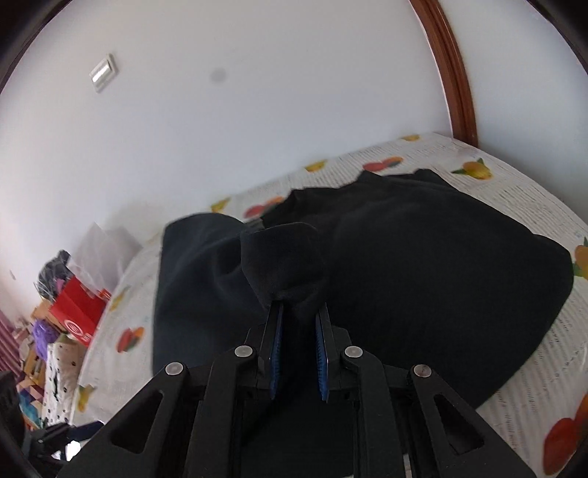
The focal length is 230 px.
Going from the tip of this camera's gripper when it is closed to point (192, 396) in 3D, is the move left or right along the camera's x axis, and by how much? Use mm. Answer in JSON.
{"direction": "left", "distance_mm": 37}

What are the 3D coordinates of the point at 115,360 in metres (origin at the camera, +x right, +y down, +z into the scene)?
(-0.315, 0.191, 0.267)

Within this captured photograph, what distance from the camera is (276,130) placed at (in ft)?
1.489

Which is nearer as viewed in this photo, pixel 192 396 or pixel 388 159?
pixel 192 396

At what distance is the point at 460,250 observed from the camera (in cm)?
17.3

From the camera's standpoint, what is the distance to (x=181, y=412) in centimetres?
5.4

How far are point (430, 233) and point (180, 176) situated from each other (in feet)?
1.785

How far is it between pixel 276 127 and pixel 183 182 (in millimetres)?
268

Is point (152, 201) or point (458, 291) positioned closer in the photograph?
point (458, 291)

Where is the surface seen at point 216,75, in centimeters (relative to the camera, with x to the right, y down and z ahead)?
(-17.3, -38.1, 36.1)

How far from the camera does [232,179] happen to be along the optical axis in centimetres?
51.4

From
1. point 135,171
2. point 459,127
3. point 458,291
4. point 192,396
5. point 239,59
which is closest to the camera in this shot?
point 192,396

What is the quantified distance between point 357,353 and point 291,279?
56mm

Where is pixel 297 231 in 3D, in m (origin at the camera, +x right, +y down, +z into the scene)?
(0.000, -0.012, 0.139)

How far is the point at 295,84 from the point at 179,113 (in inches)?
10.63

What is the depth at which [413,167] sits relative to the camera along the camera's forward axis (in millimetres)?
330

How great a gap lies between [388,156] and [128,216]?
0.706m

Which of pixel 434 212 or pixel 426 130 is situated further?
pixel 426 130

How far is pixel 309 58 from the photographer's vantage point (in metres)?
0.356

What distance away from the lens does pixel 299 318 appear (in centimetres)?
11.2

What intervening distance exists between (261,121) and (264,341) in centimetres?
47.8

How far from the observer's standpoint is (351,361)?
73mm

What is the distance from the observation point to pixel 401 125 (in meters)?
0.447

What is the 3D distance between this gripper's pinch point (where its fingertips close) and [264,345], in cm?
4.2

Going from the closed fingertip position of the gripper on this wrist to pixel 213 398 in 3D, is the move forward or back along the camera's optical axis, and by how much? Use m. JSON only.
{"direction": "back", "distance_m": 0.071}

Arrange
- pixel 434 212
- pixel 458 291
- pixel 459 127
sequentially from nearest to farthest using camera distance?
pixel 458 291 < pixel 434 212 < pixel 459 127

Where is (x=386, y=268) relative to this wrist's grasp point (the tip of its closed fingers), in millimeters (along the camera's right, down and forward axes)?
(75, -21, 52)
